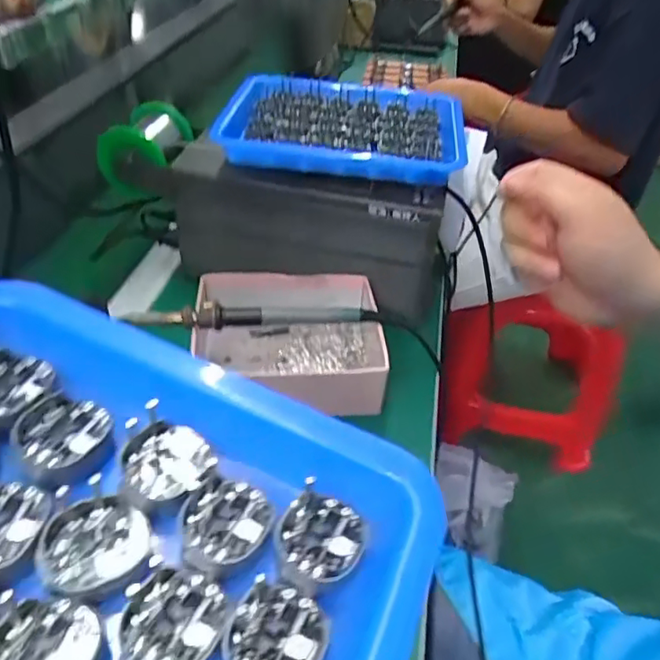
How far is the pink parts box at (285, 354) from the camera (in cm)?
53.4
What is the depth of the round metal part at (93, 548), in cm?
16.1
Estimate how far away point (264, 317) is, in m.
0.496
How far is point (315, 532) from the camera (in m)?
0.171
